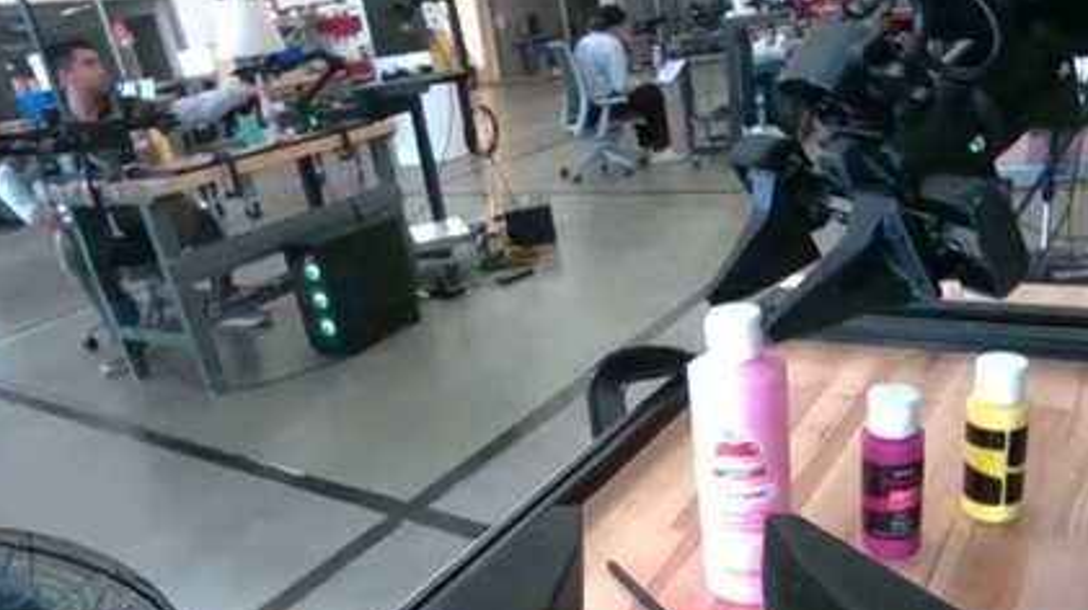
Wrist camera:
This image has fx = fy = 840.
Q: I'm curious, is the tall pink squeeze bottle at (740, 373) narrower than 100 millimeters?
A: yes
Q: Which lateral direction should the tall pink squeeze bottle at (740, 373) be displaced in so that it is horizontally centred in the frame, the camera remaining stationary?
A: left
